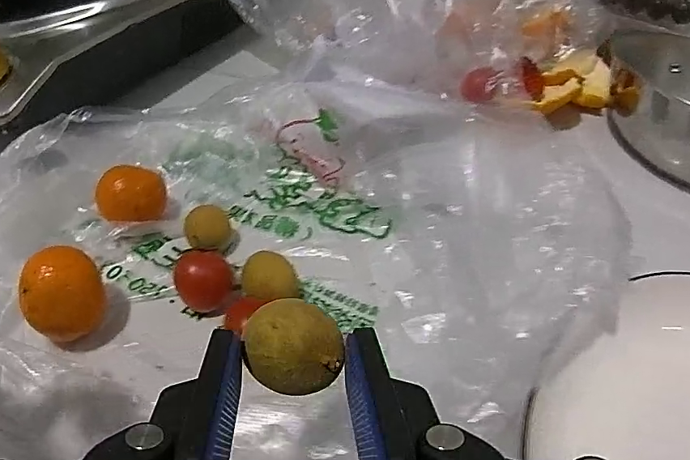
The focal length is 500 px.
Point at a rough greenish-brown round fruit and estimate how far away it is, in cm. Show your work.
Pixel: (291, 341)
Endpoints: (293, 299), (293, 394)
Size in pixels = 394 - 299 = 95 px
True size ≈ 2.4 cm
Distance from the camera = focal length * true size / size in pixels = 500 * 2.4 / 95 = 12.6 cm
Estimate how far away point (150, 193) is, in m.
0.27
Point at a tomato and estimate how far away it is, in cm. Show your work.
Pixel: (202, 275)
Endpoints: (203, 250), (203, 313)
Size in pixels = 313 - 250 = 63 px
True size ≈ 2.9 cm
Distance from the camera = focal length * true size / size in pixels = 500 * 2.9 / 63 = 23.0 cm
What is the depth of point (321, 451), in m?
0.17
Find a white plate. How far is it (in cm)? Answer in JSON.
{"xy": [670, 399], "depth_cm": 15.7}
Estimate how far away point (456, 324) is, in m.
0.20
